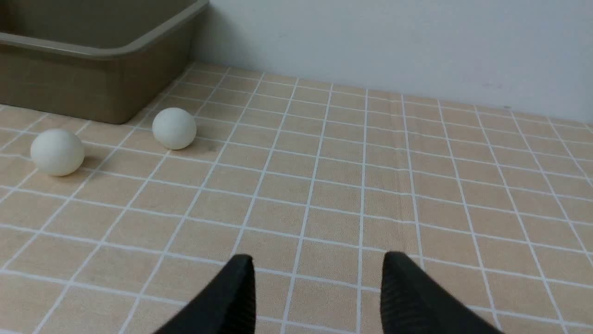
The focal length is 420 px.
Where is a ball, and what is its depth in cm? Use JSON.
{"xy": [56, 146], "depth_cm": 34.3}
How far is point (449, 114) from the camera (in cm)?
53.8
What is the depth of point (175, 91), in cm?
51.0
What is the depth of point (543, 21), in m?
0.50
